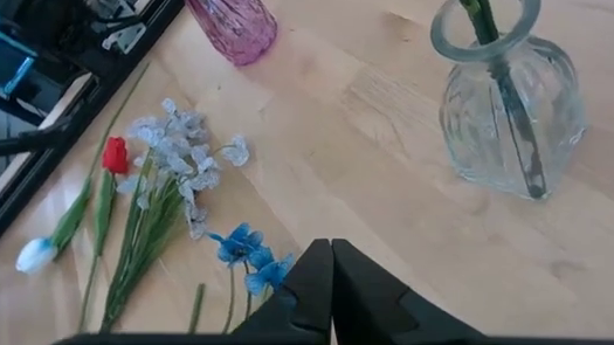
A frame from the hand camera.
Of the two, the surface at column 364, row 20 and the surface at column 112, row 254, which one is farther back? surface at column 112, row 254
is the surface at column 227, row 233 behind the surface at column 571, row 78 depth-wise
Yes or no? Yes.
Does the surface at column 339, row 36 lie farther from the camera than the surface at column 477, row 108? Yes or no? Yes.
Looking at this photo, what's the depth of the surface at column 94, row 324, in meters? 0.368
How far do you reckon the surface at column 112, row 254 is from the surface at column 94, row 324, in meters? 0.073
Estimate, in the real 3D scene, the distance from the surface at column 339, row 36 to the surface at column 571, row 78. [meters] 0.208
